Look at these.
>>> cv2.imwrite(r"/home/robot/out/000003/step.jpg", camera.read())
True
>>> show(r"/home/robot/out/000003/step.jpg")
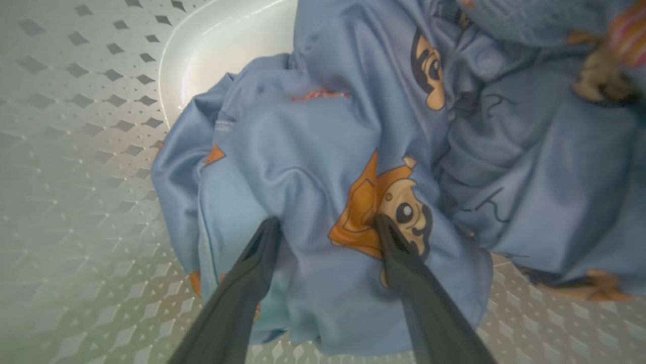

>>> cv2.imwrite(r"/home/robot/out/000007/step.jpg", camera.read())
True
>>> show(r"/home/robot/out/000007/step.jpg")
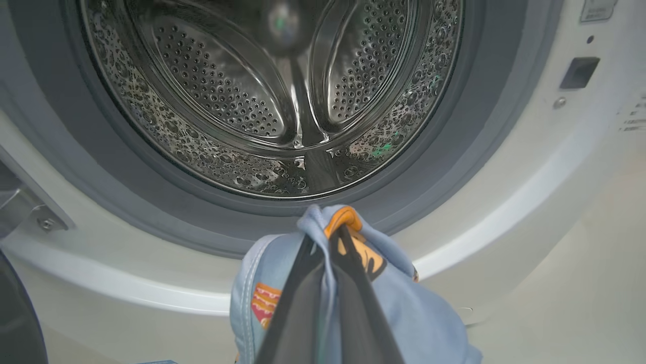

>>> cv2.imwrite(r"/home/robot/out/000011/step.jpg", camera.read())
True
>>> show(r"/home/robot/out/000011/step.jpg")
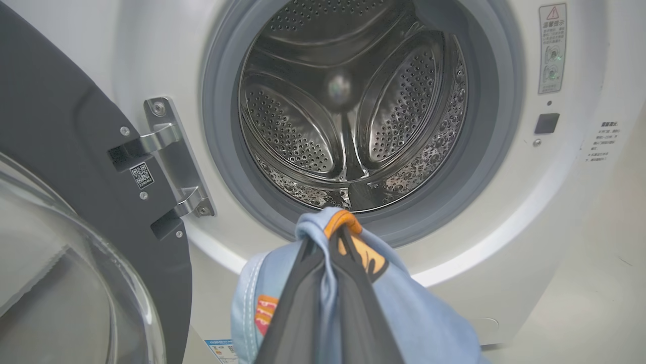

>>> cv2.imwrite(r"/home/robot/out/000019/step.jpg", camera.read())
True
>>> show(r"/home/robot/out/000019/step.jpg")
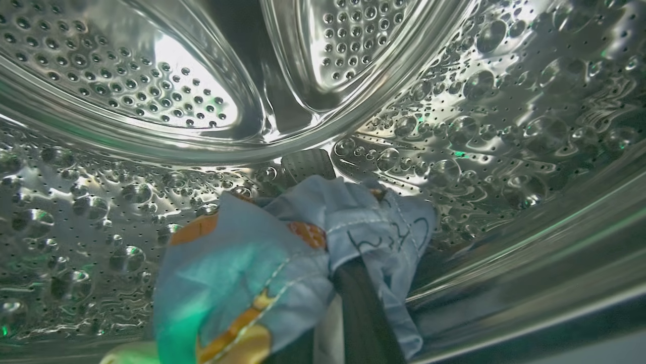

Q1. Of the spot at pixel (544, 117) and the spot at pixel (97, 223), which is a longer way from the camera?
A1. The spot at pixel (97, 223)

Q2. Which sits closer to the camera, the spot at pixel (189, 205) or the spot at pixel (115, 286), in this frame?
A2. The spot at pixel (115, 286)

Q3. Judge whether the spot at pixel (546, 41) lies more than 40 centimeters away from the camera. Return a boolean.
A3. False

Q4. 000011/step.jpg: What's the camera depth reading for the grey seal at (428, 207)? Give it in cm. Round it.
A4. 32 centimeters

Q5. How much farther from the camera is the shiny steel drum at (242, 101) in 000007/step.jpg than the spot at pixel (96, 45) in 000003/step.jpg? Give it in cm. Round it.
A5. 36 centimeters

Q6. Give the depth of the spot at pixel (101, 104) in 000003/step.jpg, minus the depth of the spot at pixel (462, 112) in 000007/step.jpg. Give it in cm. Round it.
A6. -10 centimeters

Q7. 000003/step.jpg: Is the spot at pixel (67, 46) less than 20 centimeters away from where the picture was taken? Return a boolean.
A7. True

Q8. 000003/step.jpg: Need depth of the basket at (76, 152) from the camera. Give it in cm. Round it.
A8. 9 centimeters

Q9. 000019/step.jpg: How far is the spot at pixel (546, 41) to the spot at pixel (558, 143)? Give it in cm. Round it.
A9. 7 centimeters

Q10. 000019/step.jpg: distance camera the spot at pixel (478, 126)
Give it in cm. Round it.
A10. 21 centimeters

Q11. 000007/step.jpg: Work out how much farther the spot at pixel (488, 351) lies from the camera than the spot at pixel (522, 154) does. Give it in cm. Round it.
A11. 23 centimeters

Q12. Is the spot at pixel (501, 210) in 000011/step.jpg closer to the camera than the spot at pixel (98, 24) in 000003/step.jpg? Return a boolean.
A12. False

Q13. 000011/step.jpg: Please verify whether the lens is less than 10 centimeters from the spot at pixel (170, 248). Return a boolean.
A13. False

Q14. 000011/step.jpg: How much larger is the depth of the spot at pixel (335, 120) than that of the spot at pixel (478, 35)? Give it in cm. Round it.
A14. 33 centimeters

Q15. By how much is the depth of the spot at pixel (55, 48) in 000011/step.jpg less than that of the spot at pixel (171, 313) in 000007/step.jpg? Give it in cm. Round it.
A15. 7 centimeters

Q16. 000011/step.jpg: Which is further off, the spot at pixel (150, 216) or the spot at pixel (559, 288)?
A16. The spot at pixel (559, 288)

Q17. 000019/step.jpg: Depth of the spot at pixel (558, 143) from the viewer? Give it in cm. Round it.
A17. 16 centimeters

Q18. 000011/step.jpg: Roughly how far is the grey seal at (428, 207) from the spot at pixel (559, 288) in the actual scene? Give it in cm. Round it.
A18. 56 centimeters

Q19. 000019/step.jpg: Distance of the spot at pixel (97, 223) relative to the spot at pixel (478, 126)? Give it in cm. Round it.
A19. 35 centimeters

